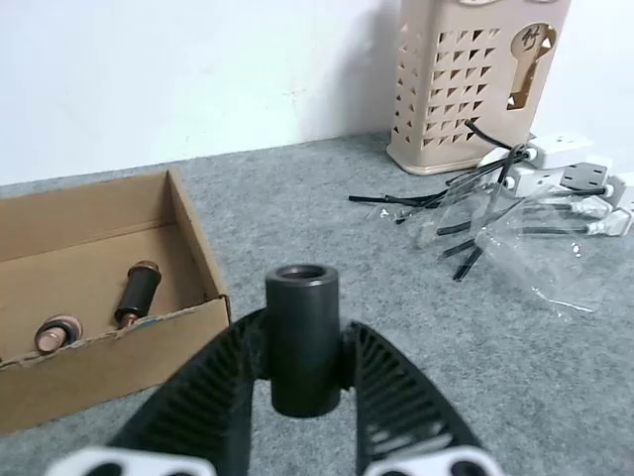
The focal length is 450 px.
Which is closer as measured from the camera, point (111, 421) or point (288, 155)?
point (111, 421)

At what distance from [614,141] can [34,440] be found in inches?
28.75

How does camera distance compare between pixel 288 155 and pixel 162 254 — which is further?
pixel 288 155

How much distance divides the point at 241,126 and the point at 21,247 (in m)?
0.255

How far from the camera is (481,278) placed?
348 mm

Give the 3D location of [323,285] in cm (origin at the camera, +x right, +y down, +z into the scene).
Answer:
(-0.2, 1.2, 11.6)

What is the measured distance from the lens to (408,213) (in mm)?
416

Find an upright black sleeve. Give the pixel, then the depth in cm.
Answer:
[300,333], 11.6 cm

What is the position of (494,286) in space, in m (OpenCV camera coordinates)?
(0.125, 0.036, 0.341)

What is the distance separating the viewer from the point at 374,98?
0.545 meters

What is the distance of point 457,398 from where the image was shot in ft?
0.827

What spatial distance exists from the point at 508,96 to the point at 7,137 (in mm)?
496

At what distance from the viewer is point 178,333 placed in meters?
0.237

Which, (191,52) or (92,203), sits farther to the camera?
(191,52)

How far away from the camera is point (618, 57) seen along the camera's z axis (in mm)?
608

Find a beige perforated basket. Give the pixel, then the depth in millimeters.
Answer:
(475,79), 440 millimeters

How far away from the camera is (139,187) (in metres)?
0.355

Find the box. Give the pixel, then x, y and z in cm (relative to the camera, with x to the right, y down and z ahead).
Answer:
[89,297], at (-16.6, 4.0, 31.0)

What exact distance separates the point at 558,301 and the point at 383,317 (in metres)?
0.132

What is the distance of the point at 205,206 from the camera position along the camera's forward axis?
40.6 centimetres
